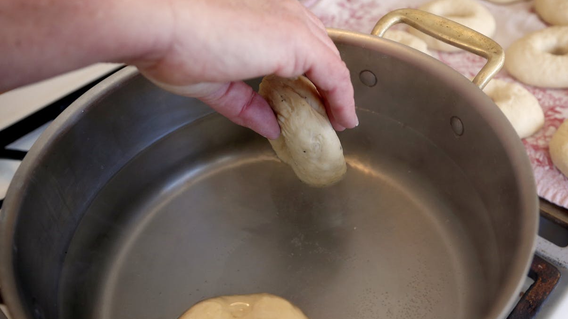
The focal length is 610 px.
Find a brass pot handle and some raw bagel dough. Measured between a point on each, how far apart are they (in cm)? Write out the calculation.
Brass pot handle: pixel (448, 36), depth ≈ 44.2 cm
Raw bagel dough: pixel (304, 130), depth ≈ 41.6 cm
Gap in the image plane ≈ 12.5 cm
Depth gap = 44.2 - 41.6 = 2.6 cm
Total distance = sqrt(gap in the image plane^2 + depth gap^2) = sqrt(12.5^2 + 2.6^2) = 12.8 cm
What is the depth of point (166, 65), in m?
0.302
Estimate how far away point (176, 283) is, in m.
0.447
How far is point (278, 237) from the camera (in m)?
0.474
